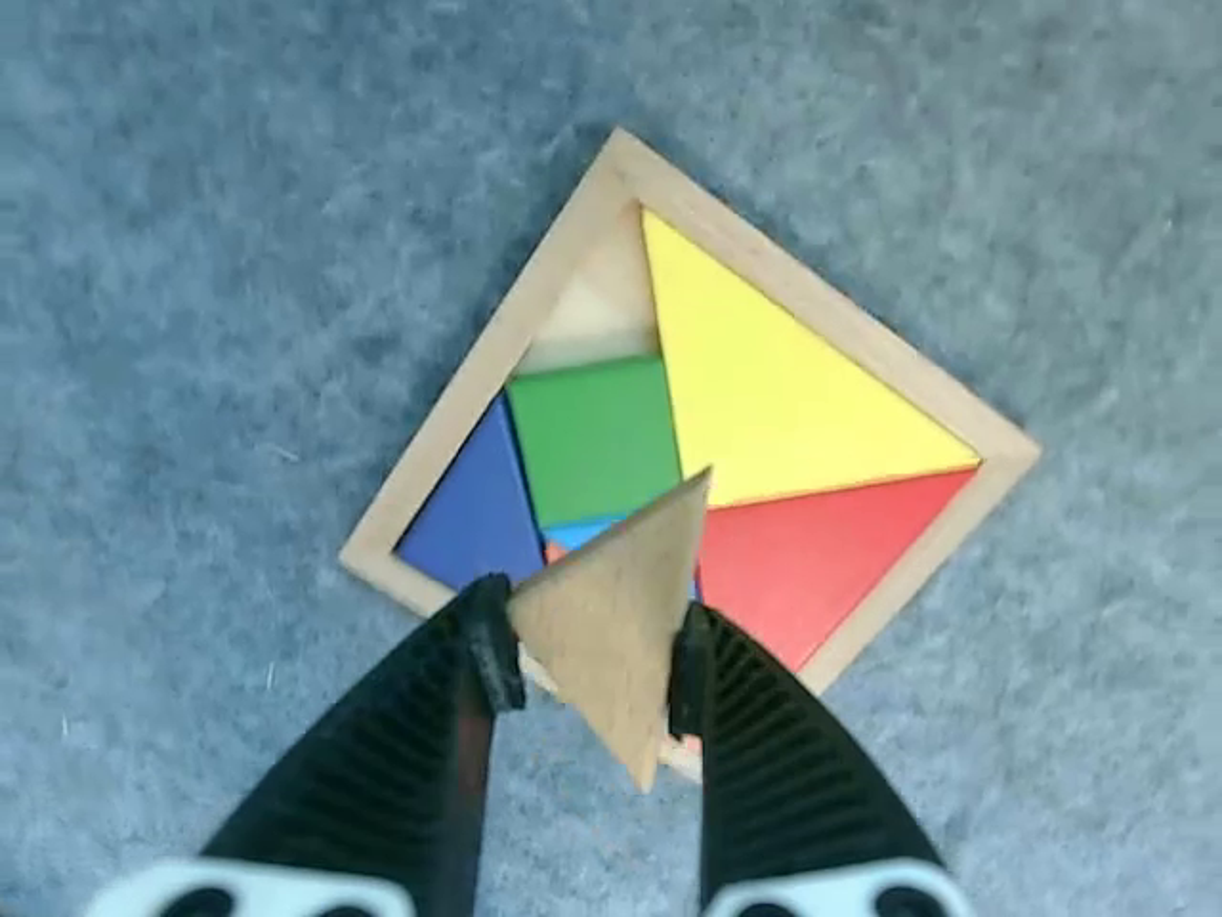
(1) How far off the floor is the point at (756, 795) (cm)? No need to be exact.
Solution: Approx. 12 centimeters.
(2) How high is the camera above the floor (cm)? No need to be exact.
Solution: Approx. 20 centimeters.
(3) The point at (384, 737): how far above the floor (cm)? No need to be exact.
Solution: Approx. 12 centimeters.
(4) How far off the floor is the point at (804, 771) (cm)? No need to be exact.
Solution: Approx. 12 centimeters.
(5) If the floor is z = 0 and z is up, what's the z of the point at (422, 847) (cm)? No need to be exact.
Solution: Approx. 13 centimeters.
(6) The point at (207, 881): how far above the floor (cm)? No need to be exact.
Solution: Approx. 14 centimeters.
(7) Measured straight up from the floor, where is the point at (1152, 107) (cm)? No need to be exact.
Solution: Approx. 0 centimeters.
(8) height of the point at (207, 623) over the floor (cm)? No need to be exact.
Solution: Approx. 0 centimeters.
